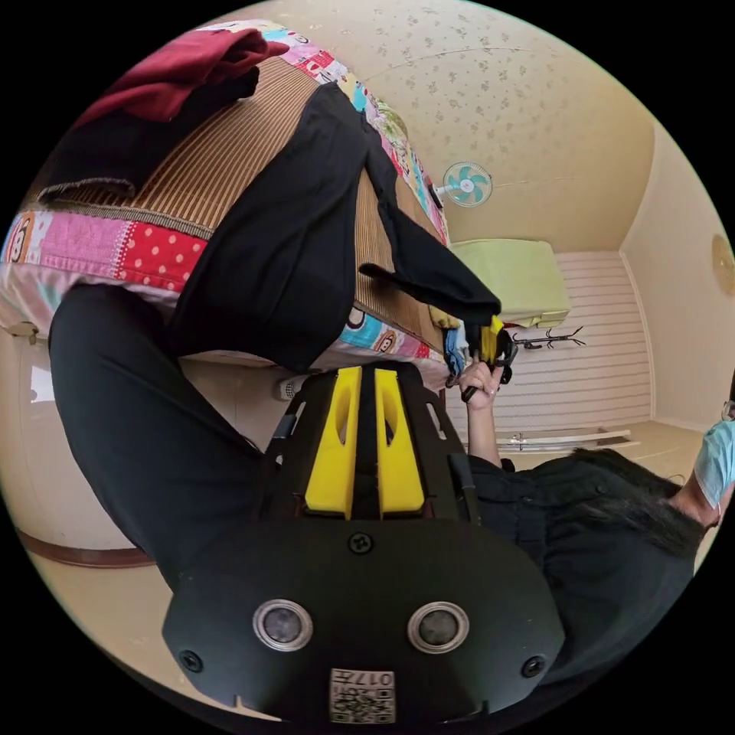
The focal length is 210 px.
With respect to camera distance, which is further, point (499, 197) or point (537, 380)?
point (537, 380)

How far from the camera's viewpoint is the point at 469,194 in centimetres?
106.1

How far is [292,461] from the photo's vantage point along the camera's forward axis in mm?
73

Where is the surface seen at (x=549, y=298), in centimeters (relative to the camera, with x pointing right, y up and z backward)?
(168.4, 72.2, -156.2)

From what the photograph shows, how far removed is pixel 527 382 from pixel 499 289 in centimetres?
100.6

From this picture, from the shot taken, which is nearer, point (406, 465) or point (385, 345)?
point (406, 465)

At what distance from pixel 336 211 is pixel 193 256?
0.223 metres

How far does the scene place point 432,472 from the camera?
0.229 ft

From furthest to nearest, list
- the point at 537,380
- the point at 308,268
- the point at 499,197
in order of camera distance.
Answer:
the point at 537,380, the point at 499,197, the point at 308,268

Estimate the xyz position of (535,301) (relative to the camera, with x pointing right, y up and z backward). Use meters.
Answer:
(1.540, 0.694, -1.618)

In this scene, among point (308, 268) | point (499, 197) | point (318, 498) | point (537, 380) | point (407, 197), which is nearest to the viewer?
point (318, 498)

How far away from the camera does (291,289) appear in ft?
0.764

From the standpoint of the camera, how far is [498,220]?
4.876 feet

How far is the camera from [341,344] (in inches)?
14.60

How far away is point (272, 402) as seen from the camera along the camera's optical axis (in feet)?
2.618

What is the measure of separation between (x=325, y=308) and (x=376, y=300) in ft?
0.501

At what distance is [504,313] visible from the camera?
176.9cm

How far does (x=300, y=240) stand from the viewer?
8.74 inches

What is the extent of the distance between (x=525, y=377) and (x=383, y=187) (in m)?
2.244

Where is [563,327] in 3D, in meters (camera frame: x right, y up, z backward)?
(2.009, 0.501, -1.693)

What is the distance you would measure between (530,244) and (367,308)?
236.5cm

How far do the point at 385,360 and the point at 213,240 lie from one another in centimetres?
45.2

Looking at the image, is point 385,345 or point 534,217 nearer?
point 385,345
